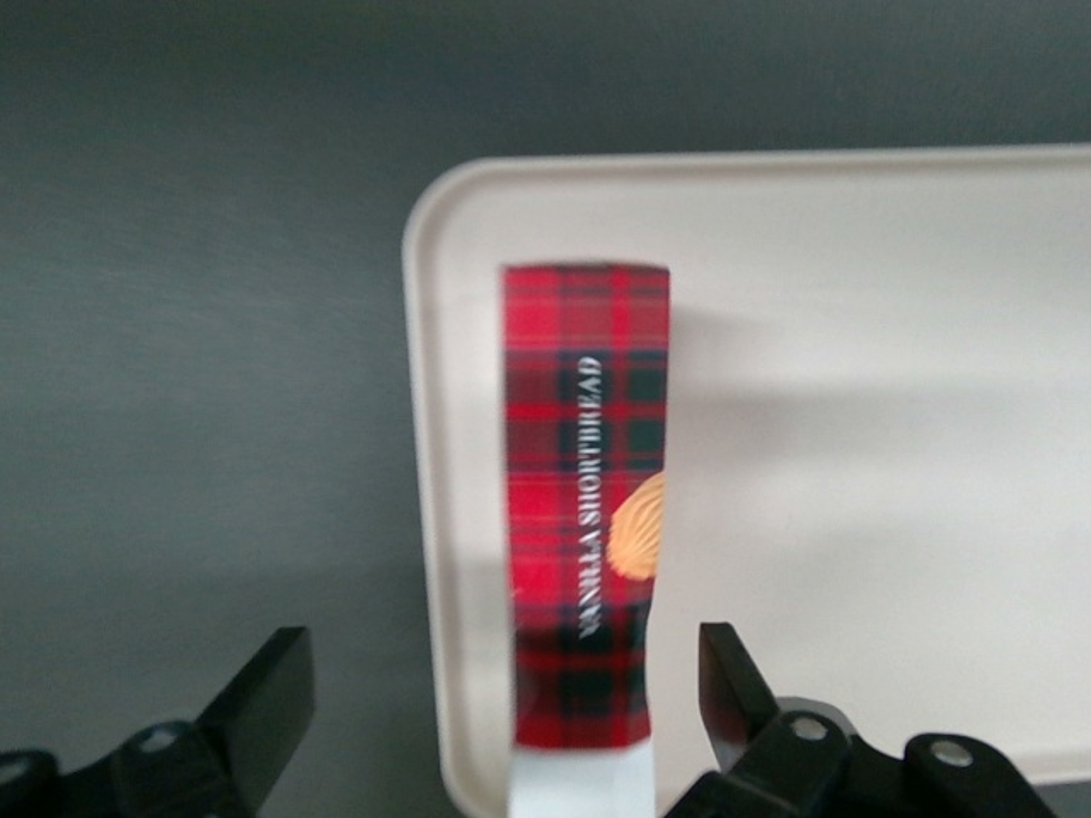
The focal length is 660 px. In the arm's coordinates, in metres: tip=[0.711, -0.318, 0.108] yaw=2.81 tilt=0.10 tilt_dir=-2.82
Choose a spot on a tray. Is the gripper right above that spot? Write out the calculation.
Tray: pixel (880, 421)
Where the gripper would land: (501, 622)
Gap right in the image ≈ 0.156 m
Gap up in the image ≈ 0.037 m
Image right, in the arm's axes = (cos(yaw), sin(yaw)) = (cos(2.81), sin(2.81)) = (-0.946, 0.326)
Image up, in the arm's axes = (-sin(yaw), cos(yaw)) = (-0.326, -0.946)
Move = gap right * image right + gap up * image up = 0.156 * (-0.946, 0.326) + 0.037 * (-0.326, -0.946) = (-0.160, 0.016) m
Target = tip + move = (0.711, -0.318) + (-0.160, 0.016) = (0.551, -0.302) m
Length of the move = sqrt((-0.160)^2 + 0.016^2) = 0.161 m
Lined up (within 0.02 m)? 0.161 >= 0.02, so no
